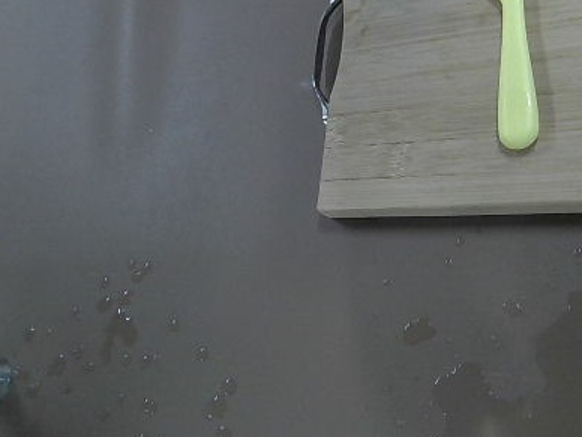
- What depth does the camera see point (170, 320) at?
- approximately 19.5 in
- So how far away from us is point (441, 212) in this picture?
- approximately 15.8 in
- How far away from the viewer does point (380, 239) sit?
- approximately 16.9 in
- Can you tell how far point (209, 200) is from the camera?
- approximately 19.9 in
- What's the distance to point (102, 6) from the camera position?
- approximately 24.9 in
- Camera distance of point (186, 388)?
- approximately 18.6 in
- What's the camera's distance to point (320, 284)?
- approximately 17.4 in
